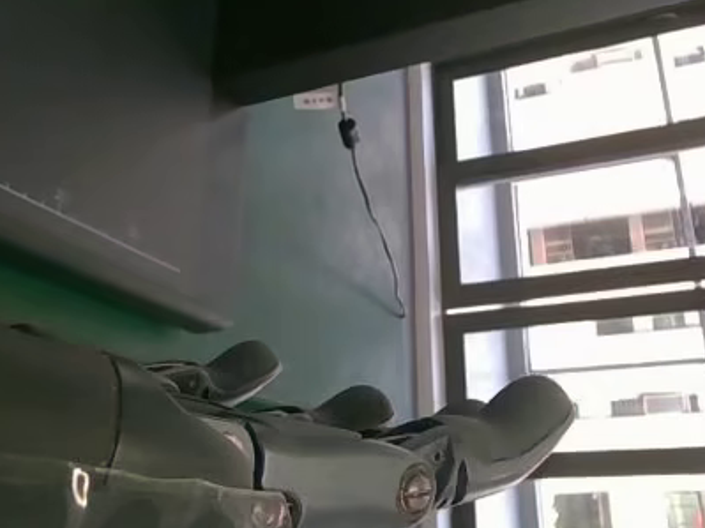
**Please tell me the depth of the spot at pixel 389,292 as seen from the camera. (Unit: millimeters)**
778 mm

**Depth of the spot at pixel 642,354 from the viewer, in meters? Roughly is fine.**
2.71 m

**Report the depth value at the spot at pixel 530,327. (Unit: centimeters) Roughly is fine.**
291 cm

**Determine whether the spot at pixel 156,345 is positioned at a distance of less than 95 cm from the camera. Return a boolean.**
true

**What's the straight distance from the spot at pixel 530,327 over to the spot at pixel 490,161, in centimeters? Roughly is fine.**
71 cm

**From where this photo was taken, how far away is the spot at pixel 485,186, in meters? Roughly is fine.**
3.11 m

